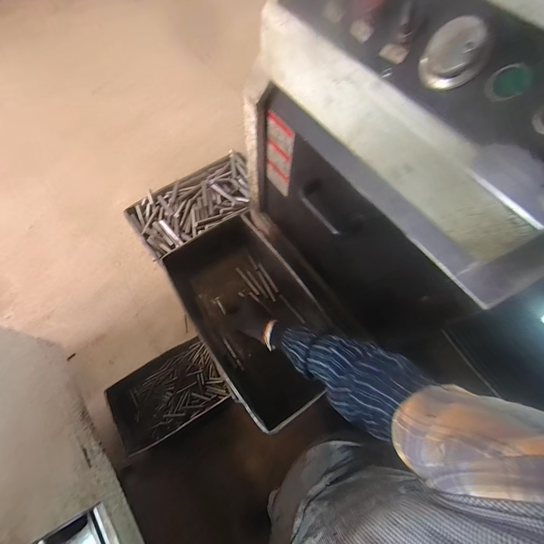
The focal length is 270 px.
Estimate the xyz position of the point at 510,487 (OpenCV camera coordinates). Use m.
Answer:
(0.149, 0.135, 0.170)

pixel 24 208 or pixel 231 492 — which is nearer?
pixel 231 492

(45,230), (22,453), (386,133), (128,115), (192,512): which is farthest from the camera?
(128,115)

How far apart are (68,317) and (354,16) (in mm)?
1882

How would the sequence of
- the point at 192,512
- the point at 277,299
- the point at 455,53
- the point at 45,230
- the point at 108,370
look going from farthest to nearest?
the point at 45,230, the point at 108,370, the point at 192,512, the point at 277,299, the point at 455,53

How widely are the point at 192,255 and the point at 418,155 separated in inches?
25.69

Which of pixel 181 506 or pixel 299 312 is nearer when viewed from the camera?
pixel 299 312

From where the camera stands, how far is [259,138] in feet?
1.964

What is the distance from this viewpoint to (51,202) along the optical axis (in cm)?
194.7

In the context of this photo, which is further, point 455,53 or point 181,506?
point 181,506

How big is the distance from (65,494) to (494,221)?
2.513 ft

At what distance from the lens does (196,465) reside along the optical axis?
3.973ft

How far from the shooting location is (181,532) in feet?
3.635

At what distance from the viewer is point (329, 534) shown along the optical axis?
1.239 ft

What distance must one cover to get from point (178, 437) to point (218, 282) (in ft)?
2.927

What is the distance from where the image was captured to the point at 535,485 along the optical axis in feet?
0.532

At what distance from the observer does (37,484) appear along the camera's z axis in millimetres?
429

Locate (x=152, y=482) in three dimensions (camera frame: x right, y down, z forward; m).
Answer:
(-0.522, 0.917, 1.158)

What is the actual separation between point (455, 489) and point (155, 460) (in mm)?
1365

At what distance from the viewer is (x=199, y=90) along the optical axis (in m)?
2.297

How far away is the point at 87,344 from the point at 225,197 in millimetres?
1217

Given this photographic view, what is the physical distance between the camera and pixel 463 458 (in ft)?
0.658

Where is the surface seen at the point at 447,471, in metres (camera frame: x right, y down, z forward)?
(0.135, 0.154, 0.209)
